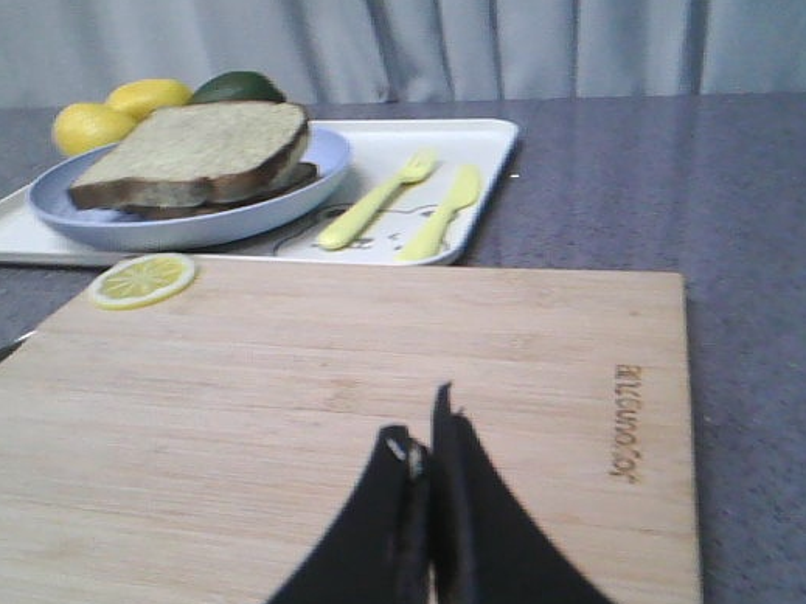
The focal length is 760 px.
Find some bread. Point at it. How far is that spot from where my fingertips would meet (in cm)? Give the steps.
Where the fingertips would meet: pixel (432, 480), depth ≈ 11.7 cm
Bread: pixel (216, 152), depth ≈ 49.0 cm
Ahead = object depth − fingertip depth = 49.0 − 11.7 = 37.3 cm
Right of the fingertips ≈ -12.8 cm
Down from the fingertips ≈ -10.7 cm
Straight-line distance = √(ahead² + right² + down²) = √(37.3² + (-12.8)² + (-10.7)²) = 40.9 cm
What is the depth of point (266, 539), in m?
0.261
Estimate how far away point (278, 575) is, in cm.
24.7
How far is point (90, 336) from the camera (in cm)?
39.1
